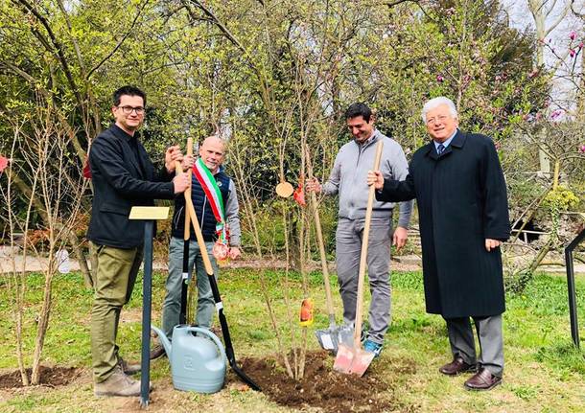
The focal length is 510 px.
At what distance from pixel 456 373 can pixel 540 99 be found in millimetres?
5163

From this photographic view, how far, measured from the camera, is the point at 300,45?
6.25 metres

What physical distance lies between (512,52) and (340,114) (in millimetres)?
12217

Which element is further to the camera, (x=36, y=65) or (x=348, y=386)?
(x=36, y=65)

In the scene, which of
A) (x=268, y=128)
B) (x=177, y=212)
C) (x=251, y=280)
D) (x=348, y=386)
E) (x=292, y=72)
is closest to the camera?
(x=348, y=386)

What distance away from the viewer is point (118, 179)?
9.96ft

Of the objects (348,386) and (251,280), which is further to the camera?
(251,280)

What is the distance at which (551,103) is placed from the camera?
21.2 feet

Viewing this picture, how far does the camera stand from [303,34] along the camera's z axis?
6422 millimetres

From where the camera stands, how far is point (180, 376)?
126 inches

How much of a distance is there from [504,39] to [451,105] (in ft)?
44.7

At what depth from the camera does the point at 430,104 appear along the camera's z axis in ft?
11.1

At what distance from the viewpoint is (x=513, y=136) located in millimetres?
7738

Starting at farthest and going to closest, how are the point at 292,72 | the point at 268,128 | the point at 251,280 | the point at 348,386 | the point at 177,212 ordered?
the point at 251,280 → the point at 268,128 → the point at 292,72 → the point at 177,212 → the point at 348,386

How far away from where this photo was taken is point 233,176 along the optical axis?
22.8ft

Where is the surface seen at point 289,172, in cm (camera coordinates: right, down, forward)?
(-5, -52, 802)

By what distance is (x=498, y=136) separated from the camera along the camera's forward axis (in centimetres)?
647

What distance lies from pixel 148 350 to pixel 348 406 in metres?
1.22

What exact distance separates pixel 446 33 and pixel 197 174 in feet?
16.3

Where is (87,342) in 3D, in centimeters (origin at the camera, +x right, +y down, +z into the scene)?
(-178, 119, 448)

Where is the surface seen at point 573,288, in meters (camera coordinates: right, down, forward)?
(2.11, 0.62, 3.85)

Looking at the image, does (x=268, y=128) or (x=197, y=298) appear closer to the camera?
(x=197, y=298)

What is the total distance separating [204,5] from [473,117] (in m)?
3.73
